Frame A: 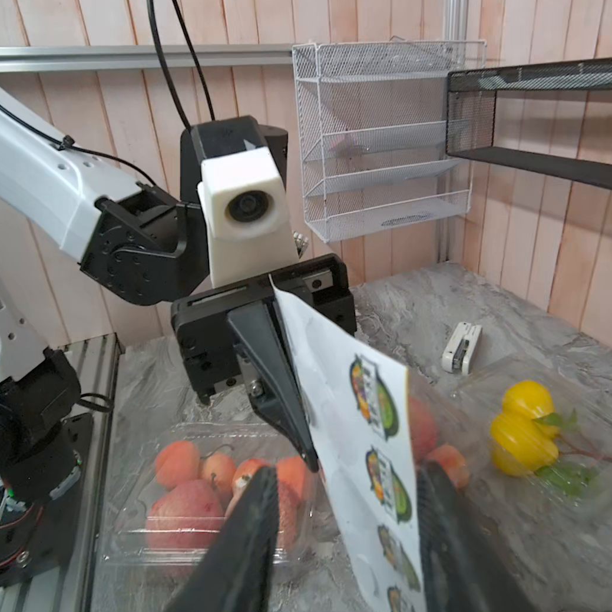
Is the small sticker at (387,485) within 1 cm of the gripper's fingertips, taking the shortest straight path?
no
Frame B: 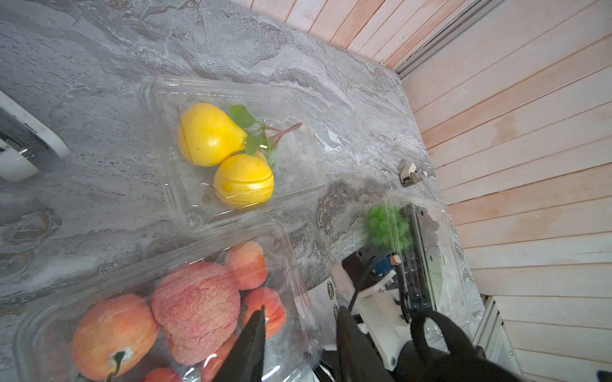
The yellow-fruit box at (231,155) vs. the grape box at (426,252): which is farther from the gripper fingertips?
grape box
